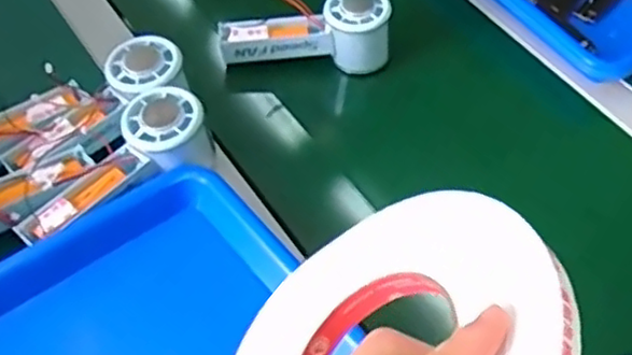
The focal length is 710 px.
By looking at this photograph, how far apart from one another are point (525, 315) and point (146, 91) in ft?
1.275

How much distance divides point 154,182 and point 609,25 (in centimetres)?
45.5

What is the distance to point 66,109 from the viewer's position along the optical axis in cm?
57.8

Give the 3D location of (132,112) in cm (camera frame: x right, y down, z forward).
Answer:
(-13.2, -4.8, 53.8)

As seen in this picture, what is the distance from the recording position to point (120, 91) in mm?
566

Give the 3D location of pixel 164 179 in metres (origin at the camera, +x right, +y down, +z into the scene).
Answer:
(-0.108, 0.001, 0.530)

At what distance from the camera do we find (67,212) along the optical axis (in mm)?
521

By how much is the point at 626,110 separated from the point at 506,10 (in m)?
0.152

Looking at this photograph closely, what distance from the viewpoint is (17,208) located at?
51.1 cm

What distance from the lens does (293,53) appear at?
65.1cm

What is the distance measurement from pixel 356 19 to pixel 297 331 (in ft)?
1.191

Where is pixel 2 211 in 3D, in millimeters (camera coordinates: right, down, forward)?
(-210, 23, 508)

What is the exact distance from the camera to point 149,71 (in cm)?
55.9

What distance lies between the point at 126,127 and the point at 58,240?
93mm

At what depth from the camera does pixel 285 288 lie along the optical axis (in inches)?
13.18

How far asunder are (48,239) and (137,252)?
0.062 m

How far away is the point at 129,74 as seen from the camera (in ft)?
1.850

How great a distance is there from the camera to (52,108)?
576mm
